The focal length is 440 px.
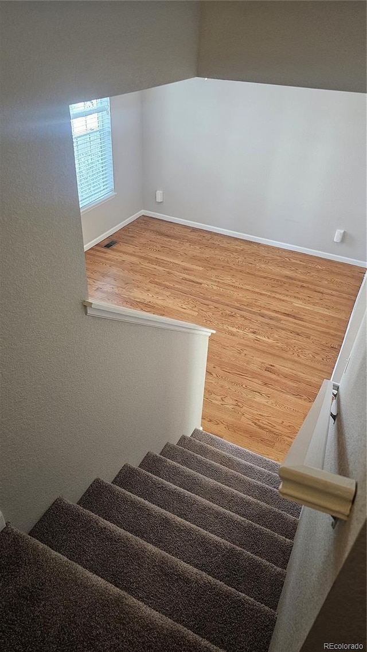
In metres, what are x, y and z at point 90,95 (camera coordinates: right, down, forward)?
(-0.29, -0.72, 1.36)

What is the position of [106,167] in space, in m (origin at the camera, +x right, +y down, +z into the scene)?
(-0.94, -1.93, 5.32)

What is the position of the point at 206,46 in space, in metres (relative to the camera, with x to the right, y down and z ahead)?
(0.11, -1.37, 2.14)

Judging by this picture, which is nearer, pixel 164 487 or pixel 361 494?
pixel 361 494

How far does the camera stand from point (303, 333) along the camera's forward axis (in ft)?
14.5

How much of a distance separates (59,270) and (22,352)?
285mm

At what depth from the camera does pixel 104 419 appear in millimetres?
1984

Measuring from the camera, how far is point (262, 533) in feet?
6.52

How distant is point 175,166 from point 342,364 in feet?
12.1

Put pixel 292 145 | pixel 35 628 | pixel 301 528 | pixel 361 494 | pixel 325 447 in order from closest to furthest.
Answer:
1. pixel 361 494
2. pixel 35 628
3. pixel 325 447
4. pixel 301 528
5. pixel 292 145

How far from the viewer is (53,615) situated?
3.98 feet

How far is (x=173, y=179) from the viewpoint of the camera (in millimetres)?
6004

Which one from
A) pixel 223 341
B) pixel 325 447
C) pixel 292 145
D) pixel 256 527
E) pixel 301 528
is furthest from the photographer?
pixel 292 145

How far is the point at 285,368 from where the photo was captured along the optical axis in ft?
13.2

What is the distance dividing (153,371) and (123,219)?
13.3 ft

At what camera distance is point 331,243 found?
5.52 metres

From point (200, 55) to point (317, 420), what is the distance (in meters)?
1.86

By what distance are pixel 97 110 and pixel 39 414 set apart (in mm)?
4203

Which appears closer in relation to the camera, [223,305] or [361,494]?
[361,494]

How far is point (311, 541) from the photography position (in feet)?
3.87

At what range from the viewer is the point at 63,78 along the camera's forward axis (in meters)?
1.21

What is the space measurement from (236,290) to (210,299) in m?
0.38

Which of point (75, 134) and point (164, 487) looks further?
point (75, 134)
